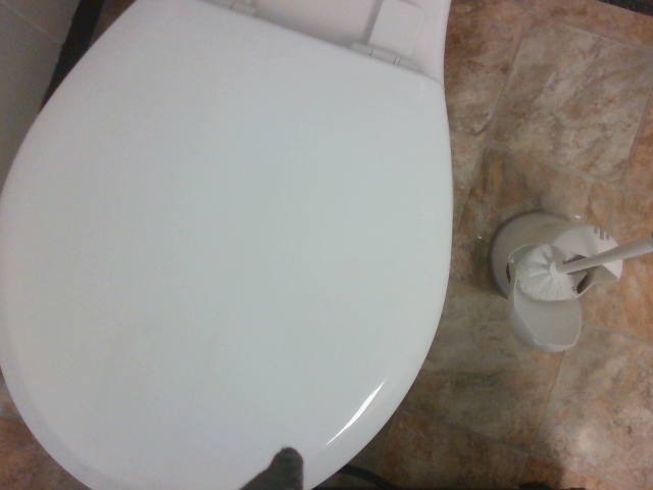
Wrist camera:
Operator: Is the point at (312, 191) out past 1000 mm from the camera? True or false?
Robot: False
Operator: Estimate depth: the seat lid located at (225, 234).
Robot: Its depth is about 472 mm.
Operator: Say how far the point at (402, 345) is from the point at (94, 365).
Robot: Best guess: 232 mm.
